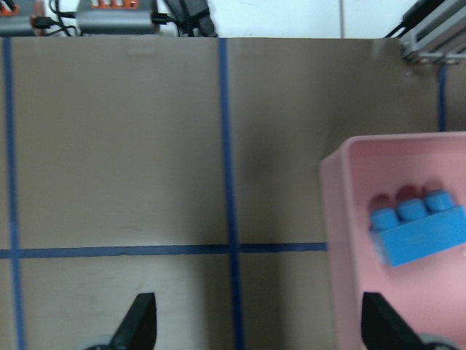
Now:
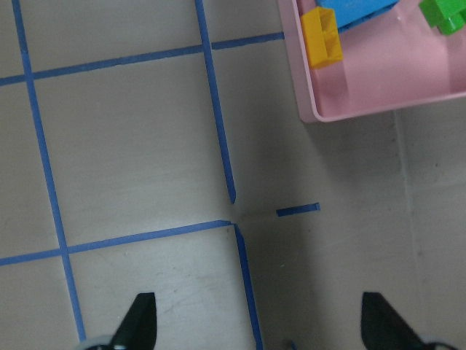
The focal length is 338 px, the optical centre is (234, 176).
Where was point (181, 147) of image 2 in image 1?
out of view
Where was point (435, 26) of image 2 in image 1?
out of view
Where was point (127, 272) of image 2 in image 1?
out of view
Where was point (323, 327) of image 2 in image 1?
out of view
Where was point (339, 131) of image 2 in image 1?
out of view
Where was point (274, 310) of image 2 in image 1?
out of view
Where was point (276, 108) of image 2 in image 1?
[307, 332]
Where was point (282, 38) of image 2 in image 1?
[324, 249]
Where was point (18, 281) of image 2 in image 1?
out of view
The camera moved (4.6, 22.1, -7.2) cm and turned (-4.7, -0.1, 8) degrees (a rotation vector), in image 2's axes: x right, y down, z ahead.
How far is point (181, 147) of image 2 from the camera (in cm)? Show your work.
Same point in image 1: out of view, so can't triangulate
Depth by eye ≈ 46.0 cm
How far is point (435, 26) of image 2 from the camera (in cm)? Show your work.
Same point in image 1: out of view, so can't triangulate
Depth by eye ≈ 45.3 cm
